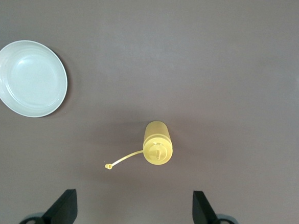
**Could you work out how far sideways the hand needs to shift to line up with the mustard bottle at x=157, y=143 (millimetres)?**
right: 29

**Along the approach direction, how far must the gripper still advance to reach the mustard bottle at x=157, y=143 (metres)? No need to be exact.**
0.24

